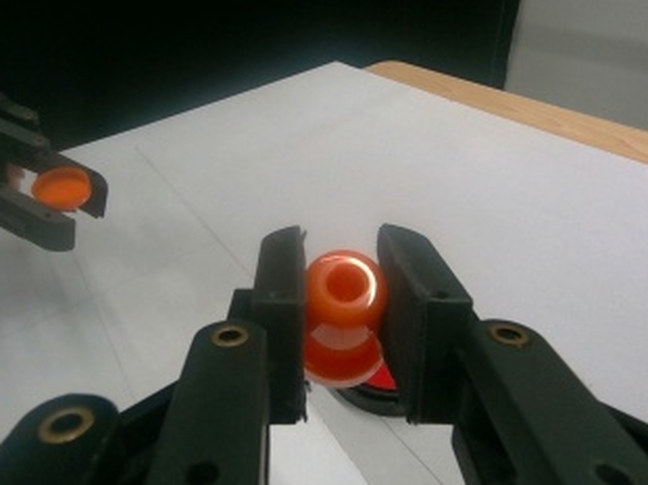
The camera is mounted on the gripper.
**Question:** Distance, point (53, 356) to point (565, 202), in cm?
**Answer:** 34.6 centimeters

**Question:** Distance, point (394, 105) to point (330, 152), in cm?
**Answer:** 11.7 centimeters

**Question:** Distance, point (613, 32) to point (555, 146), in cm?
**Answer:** 130.3 centimeters

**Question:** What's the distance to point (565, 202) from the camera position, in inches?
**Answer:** 12.9 inches

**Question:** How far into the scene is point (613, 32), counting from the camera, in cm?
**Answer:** 137.1 centimeters

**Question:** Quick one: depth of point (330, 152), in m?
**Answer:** 0.410 meters

